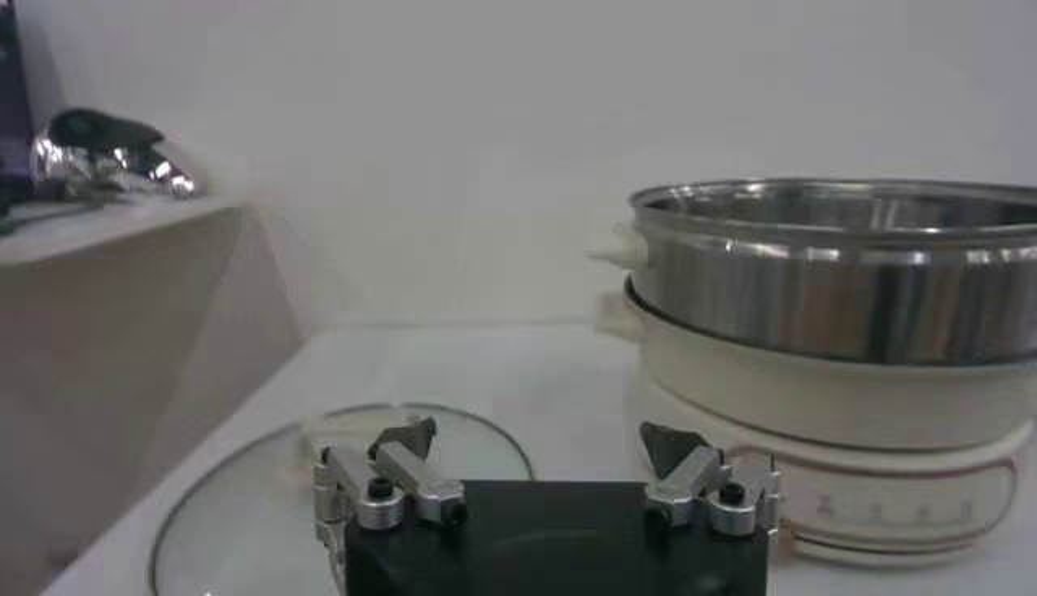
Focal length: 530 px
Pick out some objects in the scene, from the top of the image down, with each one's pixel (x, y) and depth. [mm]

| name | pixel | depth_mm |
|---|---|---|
| stainless steel steamer pot | [857, 271] | 272 |
| white electric cooker | [875, 339] | 277 |
| glass pot lid | [247, 527] | 417 |

